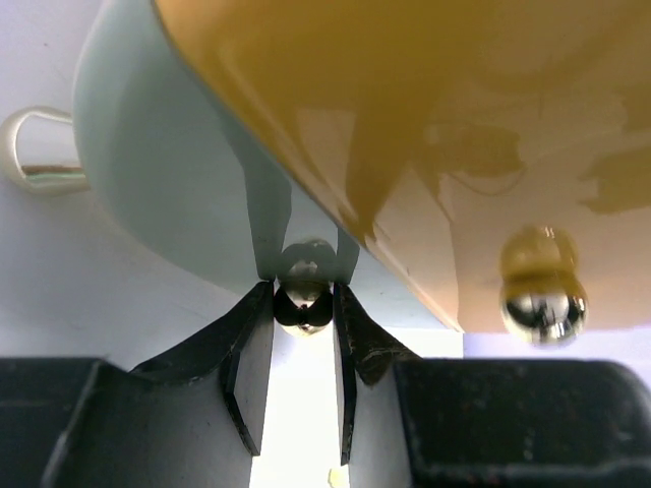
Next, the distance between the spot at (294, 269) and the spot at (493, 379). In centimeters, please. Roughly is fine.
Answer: It comes to 11 centimeters.
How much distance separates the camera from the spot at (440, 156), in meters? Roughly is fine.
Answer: Roughly 0.08 meters from the viewpoint.
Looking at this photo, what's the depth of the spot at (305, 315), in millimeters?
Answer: The camera is 141 millimeters from the spot at (305, 315).
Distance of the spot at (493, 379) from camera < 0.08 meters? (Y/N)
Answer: Y.
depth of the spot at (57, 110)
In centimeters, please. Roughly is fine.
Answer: 13 centimeters, roughly.
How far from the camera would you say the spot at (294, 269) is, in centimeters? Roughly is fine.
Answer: It's roughly 14 centimeters from the lens.
